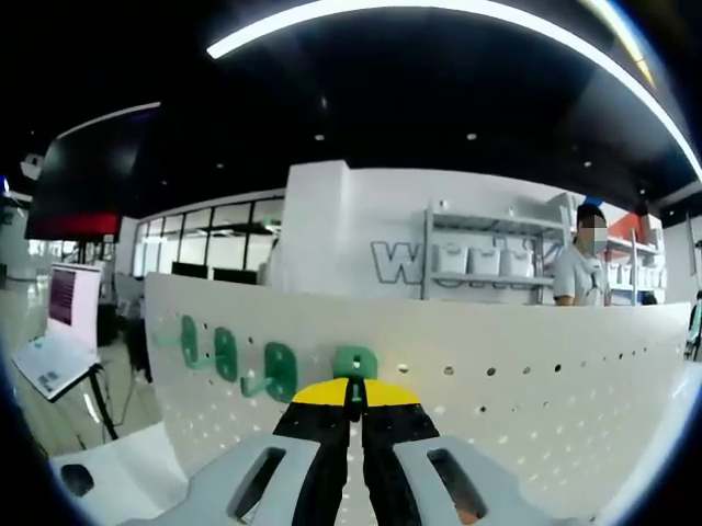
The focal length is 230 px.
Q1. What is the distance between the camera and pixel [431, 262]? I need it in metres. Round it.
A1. 1.9 meters

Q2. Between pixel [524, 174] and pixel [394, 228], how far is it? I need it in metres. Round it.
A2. 1.9 meters

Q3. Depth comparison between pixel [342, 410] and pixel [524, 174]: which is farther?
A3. pixel [524, 174]

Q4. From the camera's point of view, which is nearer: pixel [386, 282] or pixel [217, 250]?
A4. pixel [386, 282]

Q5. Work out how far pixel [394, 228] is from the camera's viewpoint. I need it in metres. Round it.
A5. 2.6 meters

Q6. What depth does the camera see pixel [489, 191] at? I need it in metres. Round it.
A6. 2.3 meters

